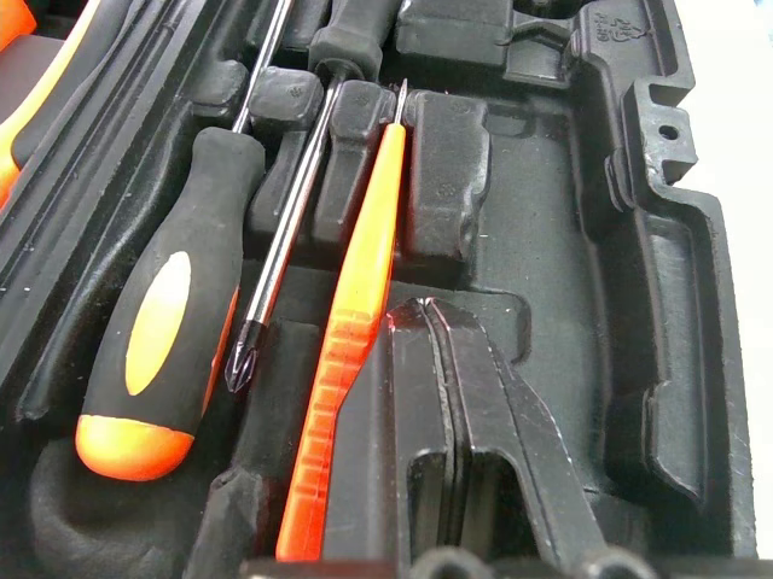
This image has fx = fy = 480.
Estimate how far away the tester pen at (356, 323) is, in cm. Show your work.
Physical size ~ 1.0 cm
Edges: (329, 317), (377, 329)
Apparent size = sqrt((377 - 329)**2 + (329 - 317)**2) = 49 px
Depth = focal length * physical size / apparent size = 480 * 1.0 / 49 = 9.8 cm
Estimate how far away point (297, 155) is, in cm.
12.3
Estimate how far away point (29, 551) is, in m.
0.088
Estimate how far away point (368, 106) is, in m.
0.125
